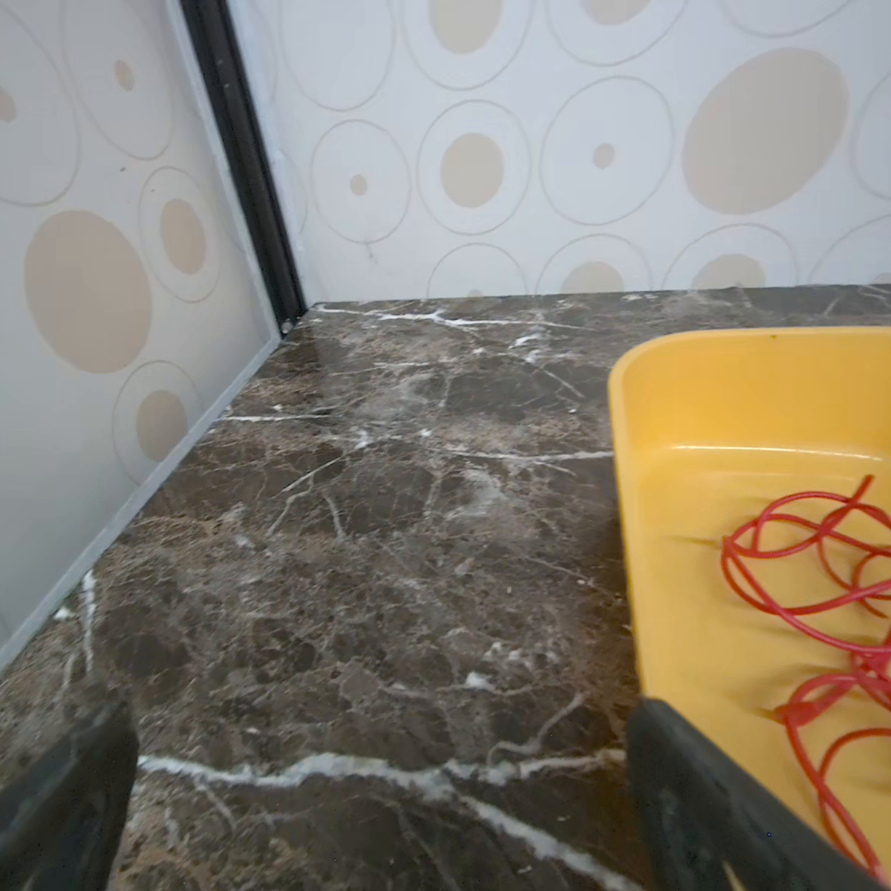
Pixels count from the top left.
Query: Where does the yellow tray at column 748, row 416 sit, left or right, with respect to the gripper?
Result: Right.
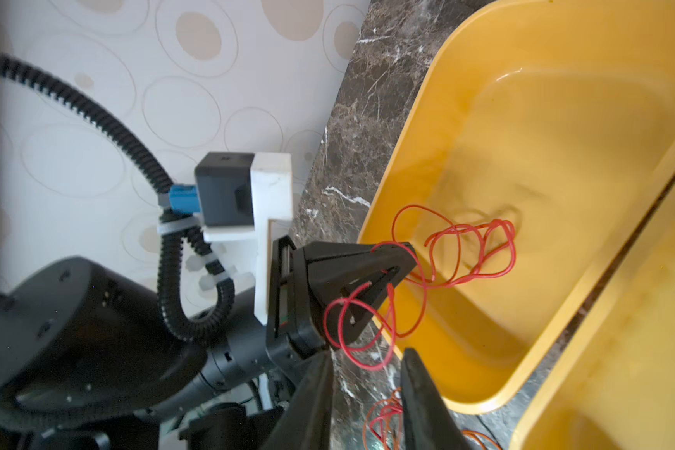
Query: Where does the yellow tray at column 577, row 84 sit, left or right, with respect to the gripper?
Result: Right.
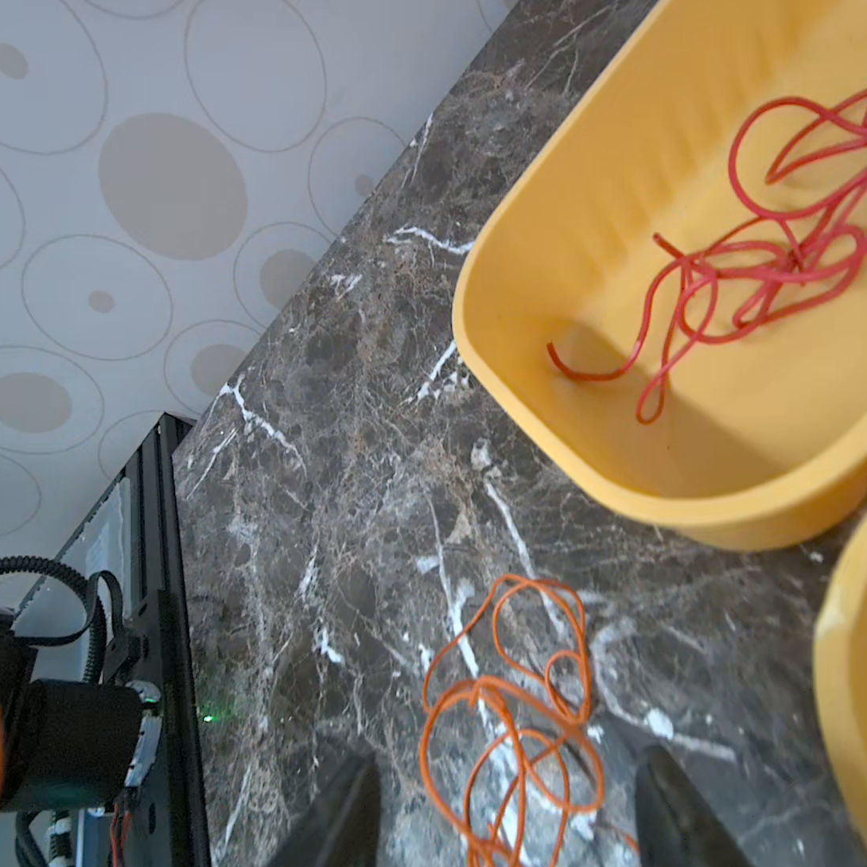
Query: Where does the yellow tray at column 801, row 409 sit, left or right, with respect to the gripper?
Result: Right.
